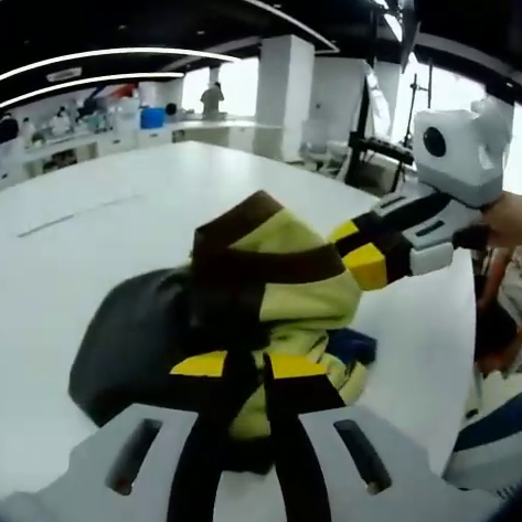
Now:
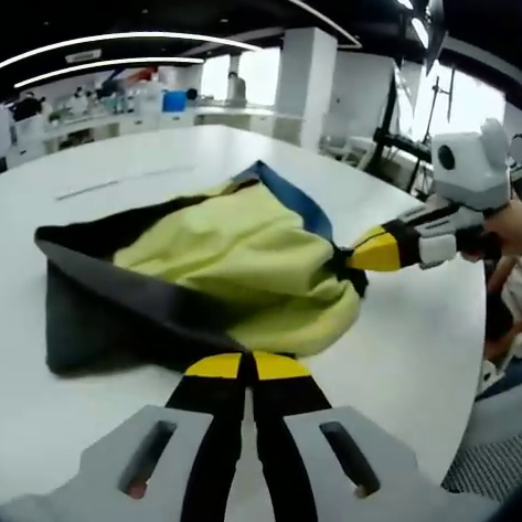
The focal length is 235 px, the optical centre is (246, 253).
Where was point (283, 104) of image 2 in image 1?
[262, 114]
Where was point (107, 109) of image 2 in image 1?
[89, 128]
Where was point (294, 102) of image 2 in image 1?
[273, 111]
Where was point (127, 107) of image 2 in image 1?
[109, 125]
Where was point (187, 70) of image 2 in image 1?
[167, 84]
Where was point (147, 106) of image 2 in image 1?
[124, 124]
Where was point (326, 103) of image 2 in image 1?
[305, 110]
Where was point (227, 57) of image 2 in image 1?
[207, 70]
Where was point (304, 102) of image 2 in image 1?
[283, 110]
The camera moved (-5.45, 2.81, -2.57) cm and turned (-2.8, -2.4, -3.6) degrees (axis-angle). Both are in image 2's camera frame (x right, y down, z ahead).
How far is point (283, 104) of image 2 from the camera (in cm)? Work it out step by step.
In image 1: (262, 114)
Lens distortion: too large to triangulate
Estimated depth ≈ 374.0 cm
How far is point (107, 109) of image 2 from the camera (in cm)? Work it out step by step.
In image 1: (89, 128)
Lens distortion: too large to triangulate
Estimated depth ≈ 401.4 cm
